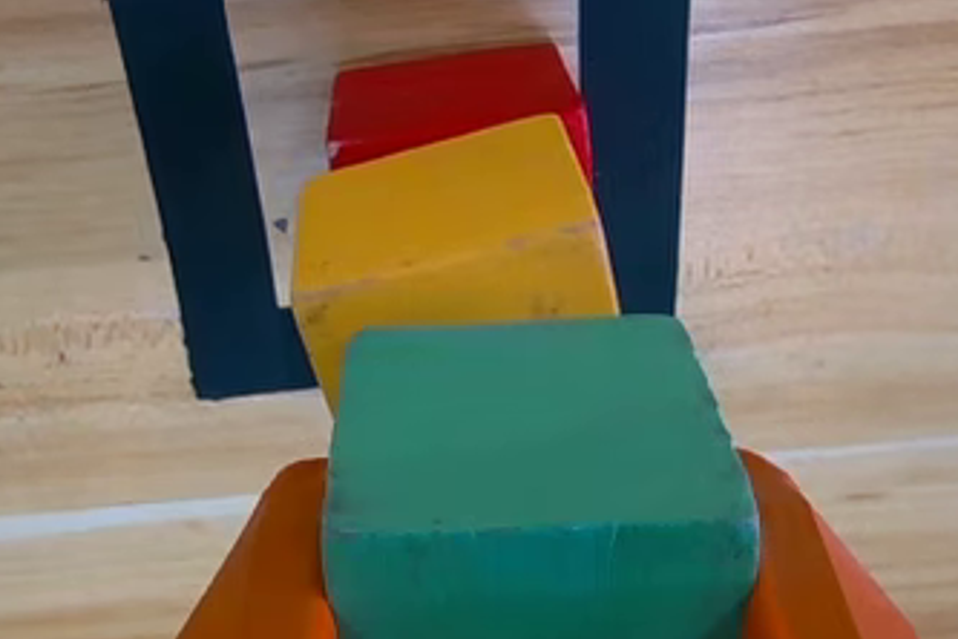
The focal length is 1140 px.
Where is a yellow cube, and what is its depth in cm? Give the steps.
Position in the image: (470, 228)
Edge pixels: (291, 301), (595, 203)
Size in the image = √((595 - 291)² + (301 - 203)²) = 319 px
True size ≈ 4.0 cm
Distance from the camera = focal length × true size / size in the image = 1140 × 4.0 / 319 = 14.3 cm
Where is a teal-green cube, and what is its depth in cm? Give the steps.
Position in the image: (542, 531)
Edge pixels: (326, 565), (760, 542)
Size in the image = √((760 - 326)² + (565 - 542)²) = 435 px
True size ≈ 4.1 cm
Distance from the camera = focal length × true size / size in the image = 1140 × 4.1 / 435 = 10.7 cm
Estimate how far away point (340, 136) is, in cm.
17.6
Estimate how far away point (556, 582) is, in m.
0.109
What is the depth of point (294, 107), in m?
0.208
